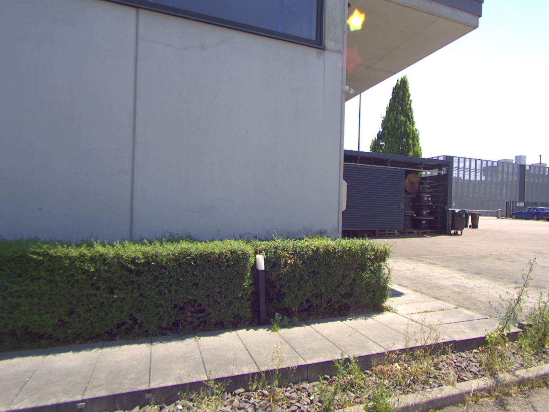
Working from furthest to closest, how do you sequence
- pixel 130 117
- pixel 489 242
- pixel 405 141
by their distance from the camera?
pixel 405 141 → pixel 489 242 → pixel 130 117

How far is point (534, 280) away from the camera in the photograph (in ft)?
19.9

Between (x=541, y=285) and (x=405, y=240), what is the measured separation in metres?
7.47

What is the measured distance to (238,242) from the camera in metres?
4.15

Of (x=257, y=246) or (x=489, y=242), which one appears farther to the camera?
(x=489, y=242)

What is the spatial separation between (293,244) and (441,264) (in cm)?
532

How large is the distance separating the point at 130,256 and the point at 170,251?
37 cm

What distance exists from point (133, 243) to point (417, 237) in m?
13.2

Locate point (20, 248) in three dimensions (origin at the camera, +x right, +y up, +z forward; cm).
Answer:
(-227, -37, 312)

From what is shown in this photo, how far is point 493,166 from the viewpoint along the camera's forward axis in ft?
182

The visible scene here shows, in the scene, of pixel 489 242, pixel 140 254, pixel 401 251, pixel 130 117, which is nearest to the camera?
pixel 140 254

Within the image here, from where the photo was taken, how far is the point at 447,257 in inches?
346

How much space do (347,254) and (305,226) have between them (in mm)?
1225

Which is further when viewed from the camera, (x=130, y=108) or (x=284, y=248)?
(x=130, y=108)

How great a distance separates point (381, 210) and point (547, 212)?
30655 mm

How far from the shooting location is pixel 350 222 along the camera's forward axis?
47.8 feet

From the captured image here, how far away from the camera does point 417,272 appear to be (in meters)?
6.70

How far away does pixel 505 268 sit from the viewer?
7.21m

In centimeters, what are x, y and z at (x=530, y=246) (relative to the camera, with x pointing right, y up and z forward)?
(902, -136, 1151)

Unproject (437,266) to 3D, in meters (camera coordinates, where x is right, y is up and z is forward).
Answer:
(3.66, -1.30, 7.43)

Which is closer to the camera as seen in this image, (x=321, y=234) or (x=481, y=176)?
(x=321, y=234)

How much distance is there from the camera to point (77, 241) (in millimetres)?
3931

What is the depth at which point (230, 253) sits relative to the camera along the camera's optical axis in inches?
142
